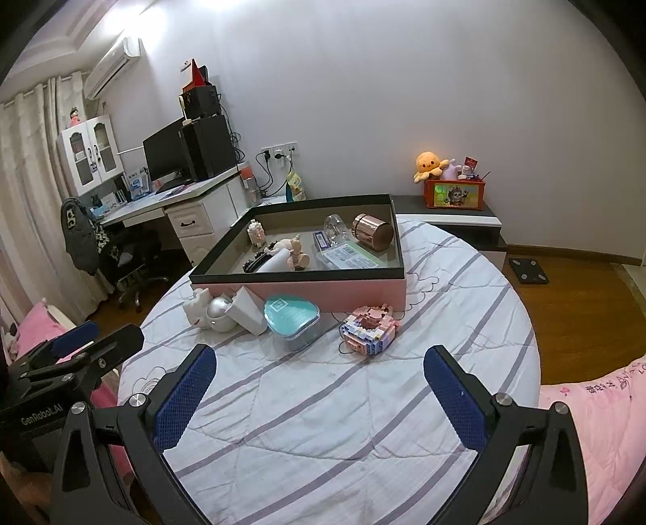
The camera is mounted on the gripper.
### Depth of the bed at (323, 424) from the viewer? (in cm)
18.5 centimeters

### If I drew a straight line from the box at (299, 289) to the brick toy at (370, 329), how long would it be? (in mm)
91 millimeters

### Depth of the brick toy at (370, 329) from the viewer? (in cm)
24.9 centimeters

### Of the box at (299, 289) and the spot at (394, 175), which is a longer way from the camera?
the spot at (394, 175)

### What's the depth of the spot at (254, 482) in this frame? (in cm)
14.5 centimeters

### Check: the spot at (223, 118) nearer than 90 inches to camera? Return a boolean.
true

